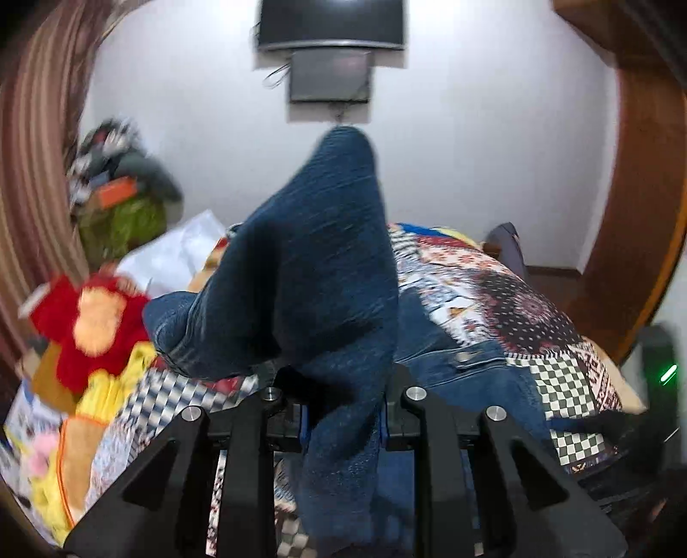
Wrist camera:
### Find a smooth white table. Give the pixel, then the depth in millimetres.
no smooth white table in this image

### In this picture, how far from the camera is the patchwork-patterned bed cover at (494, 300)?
426 mm

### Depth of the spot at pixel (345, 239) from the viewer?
66 mm

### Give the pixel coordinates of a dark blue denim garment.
(309, 265)

